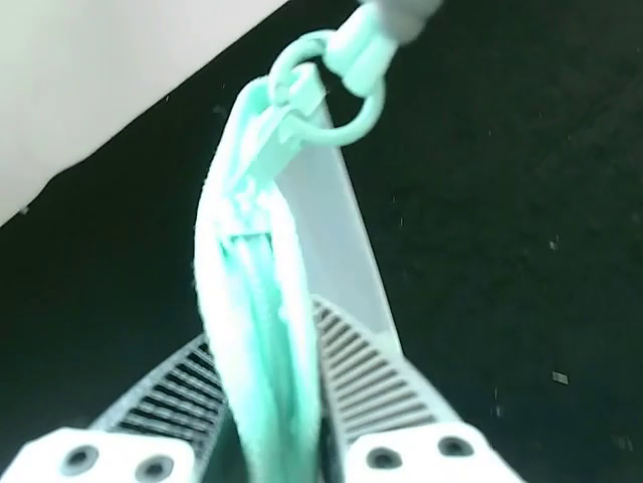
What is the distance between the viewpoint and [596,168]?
0.907 ft

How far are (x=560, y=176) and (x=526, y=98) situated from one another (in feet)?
0.201

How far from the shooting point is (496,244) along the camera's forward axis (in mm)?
281

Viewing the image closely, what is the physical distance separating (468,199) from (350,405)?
23.1 cm

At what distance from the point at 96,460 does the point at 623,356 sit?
0.860 feet

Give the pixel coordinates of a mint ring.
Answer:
[347,96]

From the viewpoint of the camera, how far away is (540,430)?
0.245 m

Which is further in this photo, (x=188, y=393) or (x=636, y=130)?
(x=636, y=130)

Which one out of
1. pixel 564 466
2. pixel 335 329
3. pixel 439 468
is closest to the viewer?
pixel 439 468

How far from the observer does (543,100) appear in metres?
0.302

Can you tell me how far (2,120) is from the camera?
401 mm

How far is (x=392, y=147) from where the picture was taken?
32.5 centimetres

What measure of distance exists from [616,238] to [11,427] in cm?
44.5

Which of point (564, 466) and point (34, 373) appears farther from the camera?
point (34, 373)

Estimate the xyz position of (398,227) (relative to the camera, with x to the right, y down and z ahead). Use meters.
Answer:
(0.052, -0.009, 0.304)

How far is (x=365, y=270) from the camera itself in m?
0.299

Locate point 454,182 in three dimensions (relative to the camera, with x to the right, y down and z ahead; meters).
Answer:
(0.089, -0.039, 0.302)

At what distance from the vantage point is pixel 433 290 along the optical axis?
0.286m
